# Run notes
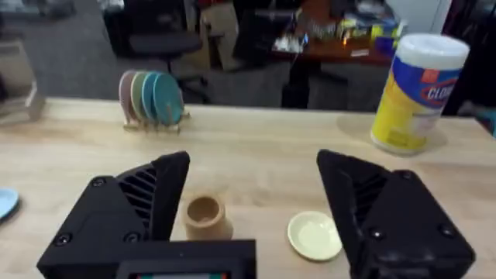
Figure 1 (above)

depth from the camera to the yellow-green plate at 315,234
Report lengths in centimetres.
41.7
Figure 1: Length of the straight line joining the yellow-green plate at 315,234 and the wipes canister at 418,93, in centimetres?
30.4
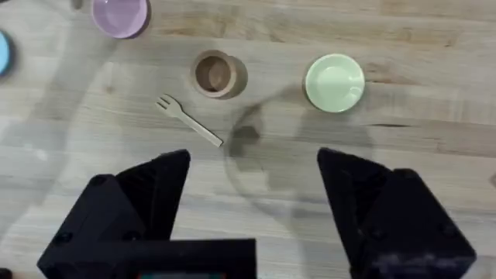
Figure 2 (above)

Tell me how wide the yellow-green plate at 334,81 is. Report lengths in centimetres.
8.1
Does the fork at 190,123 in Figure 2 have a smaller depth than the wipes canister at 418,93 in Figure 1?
yes
